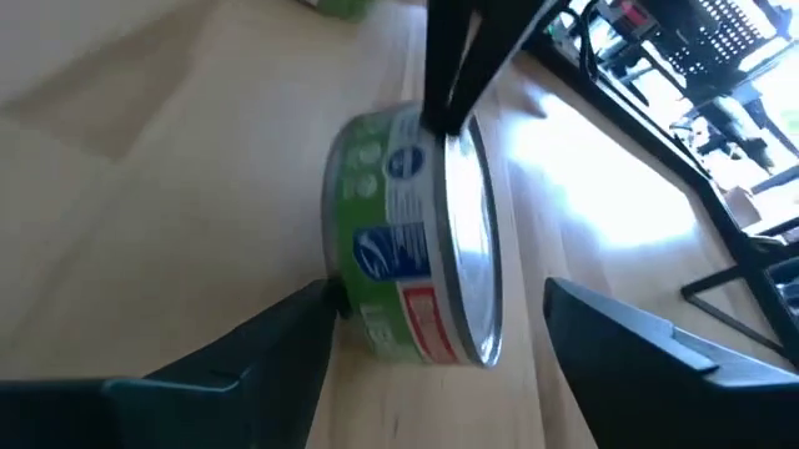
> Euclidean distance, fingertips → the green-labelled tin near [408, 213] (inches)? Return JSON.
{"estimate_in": 1.1}
